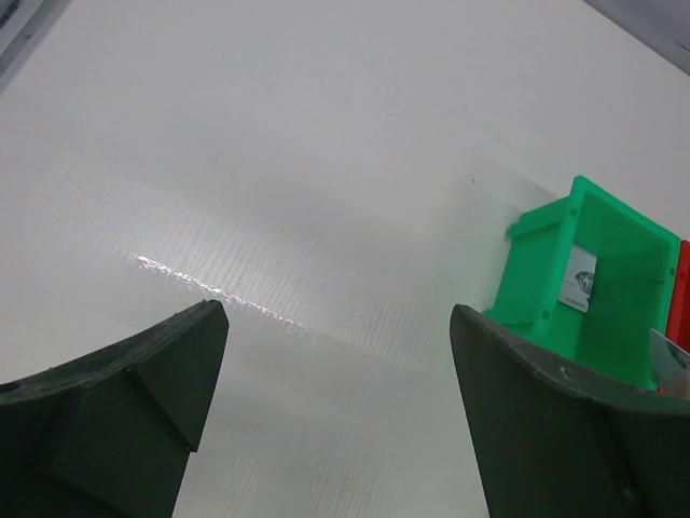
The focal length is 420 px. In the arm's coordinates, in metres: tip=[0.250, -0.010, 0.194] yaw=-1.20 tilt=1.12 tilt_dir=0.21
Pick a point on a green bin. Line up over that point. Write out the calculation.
Green bin: at (605, 339)
Where the gripper would land: (271, 330)
Gap right in the picture: about 0.300 m
Gap up in the picture: about -0.004 m
Picture right, in the arm's axes = (cos(yaw), sin(yaw)) = (cos(-1.20), sin(-1.20)) = (0.362, -0.932)
Picture up, in the arm's axes = (-sin(yaw), cos(yaw)) = (0.932, 0.362)
Move = gap right * picture right + gap up * picture up = 0.300 * (0.362, -0.932) + (-0.004) * (0.932, 0.362) = (0.105, -0.281) m
New position = tip + move = (0.250, -0.010) + (0.105, -0.281) = (0.355, -0.291) m
Distance to move = sqrt(0.105^2 + (-0.281)^2) = 0.300 m
Lined up to begin with (within 0.02 m)? 0.300 >= 0.02, so no
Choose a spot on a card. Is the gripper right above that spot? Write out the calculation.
Card: at (578, 281)
Where the gripper would land: (271, 330)
Gap right in the picture: about 0.298 m
Gap up in the picture: about 0.052 m
Picture right, in the arm's axes = (cos(yaw), sin(yaw)) = (cos(-1.20), sin(-1.20)) = (0.362, -0.932)
Picture up, in the arm's axes = (-sin(yaw), cos(yaw)) = (0.932, 0.362)
Move = gap right * picture right + gap up * picture up = 0.298 * (0.362, -0.932) + 0.052 * (0.932, 0.362) = (0.156, -0.259) m
New position = tip + move = (0.250, -0.010) + (0.156, -0.259) = (0.406, -0.269) m
Distance to move = sqrt(0.156^2 + (-0.259)^2) = 0.302 m
Lined up (within 0.02 m)? 0.302 >= 0.02, so no
